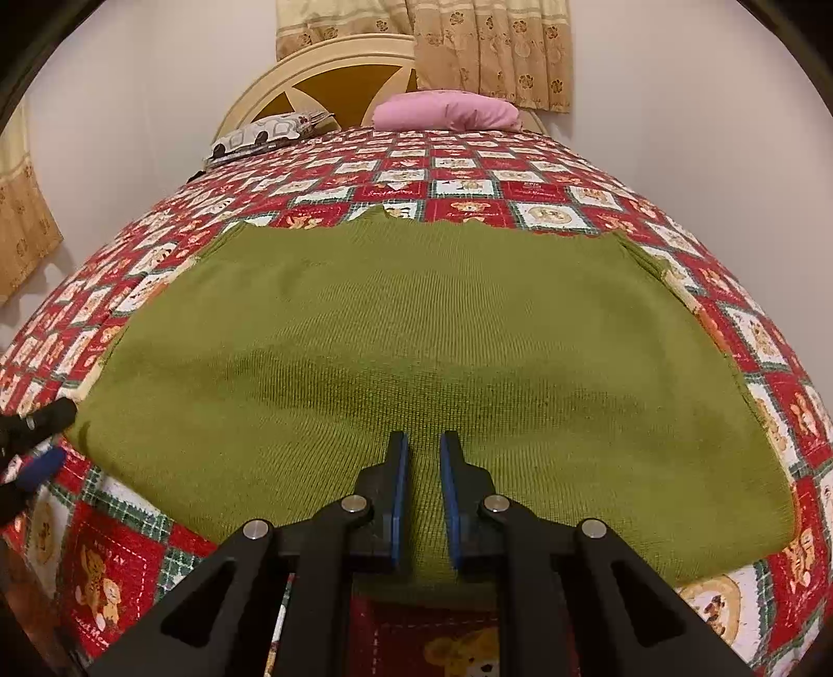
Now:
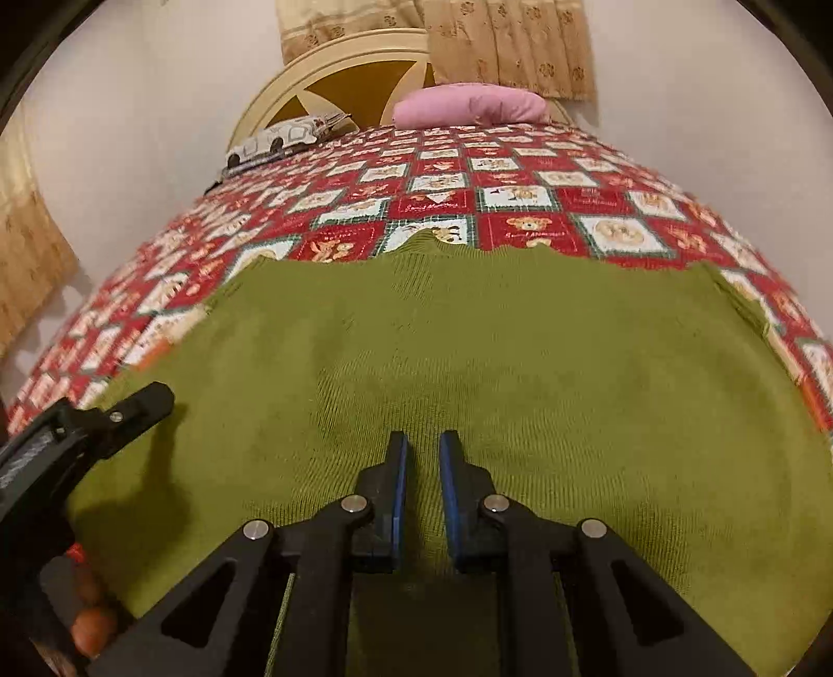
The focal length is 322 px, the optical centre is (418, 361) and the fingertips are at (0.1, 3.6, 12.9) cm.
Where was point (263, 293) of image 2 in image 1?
[245, 244]
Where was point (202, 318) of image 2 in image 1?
[193, 270]
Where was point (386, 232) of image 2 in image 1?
[350, 210]
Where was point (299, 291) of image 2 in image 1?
[276, 246]
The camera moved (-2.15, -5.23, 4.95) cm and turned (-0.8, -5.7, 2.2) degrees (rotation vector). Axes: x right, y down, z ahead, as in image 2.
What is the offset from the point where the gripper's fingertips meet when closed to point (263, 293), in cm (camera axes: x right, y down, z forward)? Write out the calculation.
In image 1: (245, 244)
Lens distortion: too large to triangulate
Estimated depth ≈ 19.7 cm
Right of the camera ≈ -10.5 cm
Down from the camera ≈ -4.6 cm
From the fingertips = (right, down, depth) - fingertips = (-10.5, -4.6, 19.7) - (0.1, 3.6, 12.9) = (-10.6, -8.2, 6.8) cm
Between the fingers? no
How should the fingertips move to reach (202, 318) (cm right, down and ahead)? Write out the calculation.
In image 1: (193, 270)
Lens distortion: too large to triangulate
Estimated depth ≈ 18.7 cm
Right of the camera ≈ -15.2 cm
Down from the camera ≈ -3.0 cm
From the fingertips = (right, down, depth) - fingertips = (-15.2, -3.0, 18.7) - (0.1, 3.6, 12.9) = (-15.3, -6.6, 5.8) cm
Between the fingers? no
